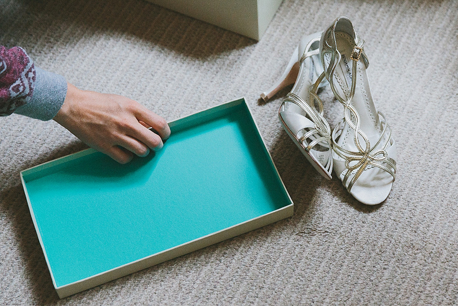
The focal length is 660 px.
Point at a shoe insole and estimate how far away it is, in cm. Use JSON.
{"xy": [359, 96], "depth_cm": 84.0}
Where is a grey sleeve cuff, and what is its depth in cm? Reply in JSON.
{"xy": [45, 96], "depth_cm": 74.4}
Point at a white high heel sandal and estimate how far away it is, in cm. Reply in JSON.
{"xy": [358, 120], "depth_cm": 80.2}
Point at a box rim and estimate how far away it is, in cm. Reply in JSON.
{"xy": [170, 249], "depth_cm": 76.0}
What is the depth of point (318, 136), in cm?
80.6
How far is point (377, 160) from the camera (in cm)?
79.0
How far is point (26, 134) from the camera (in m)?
0.85
